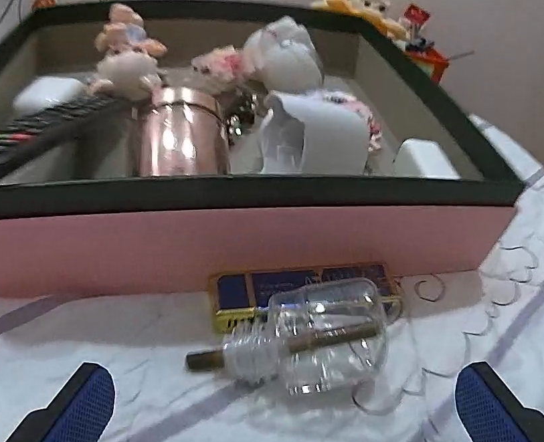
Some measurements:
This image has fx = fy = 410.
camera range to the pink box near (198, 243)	151 millimetres
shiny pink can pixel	(185, 132)
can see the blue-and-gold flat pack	yes
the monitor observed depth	not in this picture
